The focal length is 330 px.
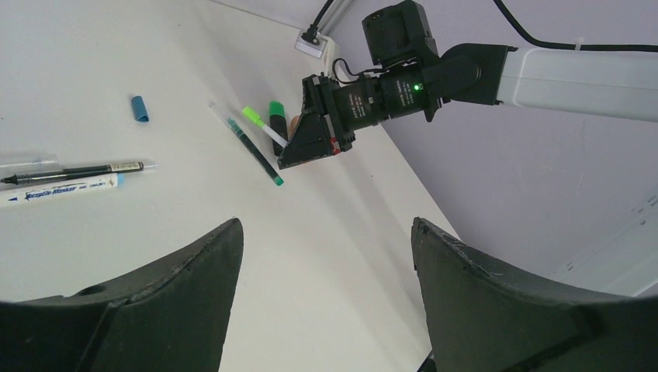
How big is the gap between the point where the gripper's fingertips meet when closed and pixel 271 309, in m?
0.227

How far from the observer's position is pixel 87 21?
15.81 inches

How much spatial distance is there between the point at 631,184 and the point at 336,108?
1.865ft

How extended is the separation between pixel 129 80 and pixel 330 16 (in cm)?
61.5

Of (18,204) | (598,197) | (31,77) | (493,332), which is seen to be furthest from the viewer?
(598,197)

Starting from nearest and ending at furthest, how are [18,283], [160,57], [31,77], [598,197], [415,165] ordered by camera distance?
[18,283]
[31,77]
[160,57]
[598,197]
[415,165]

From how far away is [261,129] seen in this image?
19.56 inches

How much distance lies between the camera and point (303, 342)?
1.121 feet

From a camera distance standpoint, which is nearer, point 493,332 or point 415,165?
point 493,332

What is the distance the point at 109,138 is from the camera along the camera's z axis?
0.334 metres

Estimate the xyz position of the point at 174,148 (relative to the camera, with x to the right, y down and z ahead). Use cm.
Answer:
(-17.7, -4.4, 37.8)

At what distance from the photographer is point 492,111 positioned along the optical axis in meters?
0.698

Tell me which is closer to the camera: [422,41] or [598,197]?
[422,41]

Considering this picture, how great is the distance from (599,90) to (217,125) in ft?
1.372

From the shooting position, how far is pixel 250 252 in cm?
36.3

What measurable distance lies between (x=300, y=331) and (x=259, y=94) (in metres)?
0.371

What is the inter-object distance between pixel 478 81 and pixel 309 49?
19.9 cm

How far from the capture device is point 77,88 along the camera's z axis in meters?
0.342

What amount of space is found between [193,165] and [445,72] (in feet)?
0.964

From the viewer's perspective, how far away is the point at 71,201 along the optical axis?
279 mm

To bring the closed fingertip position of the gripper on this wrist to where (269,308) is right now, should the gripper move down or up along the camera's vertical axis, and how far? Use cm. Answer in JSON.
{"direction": "down", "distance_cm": 10.7}

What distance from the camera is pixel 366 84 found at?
1.274ft

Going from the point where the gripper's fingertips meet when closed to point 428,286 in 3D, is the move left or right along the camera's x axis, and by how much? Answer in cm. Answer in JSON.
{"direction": "right", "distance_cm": 3.8}

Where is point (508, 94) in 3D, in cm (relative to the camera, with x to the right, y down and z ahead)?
(17.5, -9.1, 32.6)

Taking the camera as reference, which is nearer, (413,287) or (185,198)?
(185,198)

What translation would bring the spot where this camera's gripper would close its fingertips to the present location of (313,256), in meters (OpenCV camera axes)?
(-0.020, 0.069, 0.269)

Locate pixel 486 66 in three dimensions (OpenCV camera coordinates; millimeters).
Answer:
(153, -119, 327)
